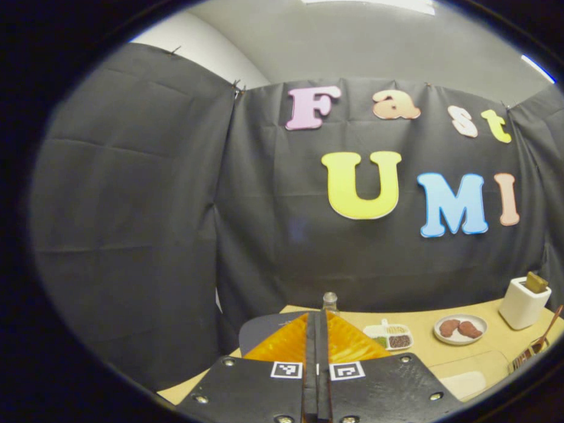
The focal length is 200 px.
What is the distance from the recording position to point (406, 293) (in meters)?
0.636

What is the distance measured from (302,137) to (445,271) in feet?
3.173

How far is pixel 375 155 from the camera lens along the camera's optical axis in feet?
2.367

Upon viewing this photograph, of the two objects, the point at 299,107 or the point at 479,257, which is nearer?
the point at 479,257

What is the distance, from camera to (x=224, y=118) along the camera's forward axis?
101.3 cm

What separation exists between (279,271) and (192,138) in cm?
83.3

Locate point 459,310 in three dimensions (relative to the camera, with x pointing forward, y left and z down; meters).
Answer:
(0.431, -0.693, 0.468)

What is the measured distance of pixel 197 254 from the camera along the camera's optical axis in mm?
822

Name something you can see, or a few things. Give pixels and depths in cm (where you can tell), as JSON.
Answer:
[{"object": "white holder", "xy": [523, 304]}, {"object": "rice cooker", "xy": [262, 331]}, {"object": "small bottle", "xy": [329, 301], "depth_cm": 47.0}, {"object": "divided dish", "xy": [391, 337], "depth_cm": 41.9}, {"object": "plate", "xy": [460, 339]}]

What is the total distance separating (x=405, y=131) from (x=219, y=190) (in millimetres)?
980

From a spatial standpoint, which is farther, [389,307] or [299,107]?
[299,107]

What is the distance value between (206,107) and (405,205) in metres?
1.153

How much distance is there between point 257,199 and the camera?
2.915ft

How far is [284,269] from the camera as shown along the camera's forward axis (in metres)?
0.820

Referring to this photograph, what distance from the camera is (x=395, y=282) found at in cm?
66.2

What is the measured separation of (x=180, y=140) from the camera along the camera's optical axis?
2.525 ft

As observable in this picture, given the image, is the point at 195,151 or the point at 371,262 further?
the point at 195,151

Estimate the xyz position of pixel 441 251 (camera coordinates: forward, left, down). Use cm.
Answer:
(59.7, -66.1, 19.4)
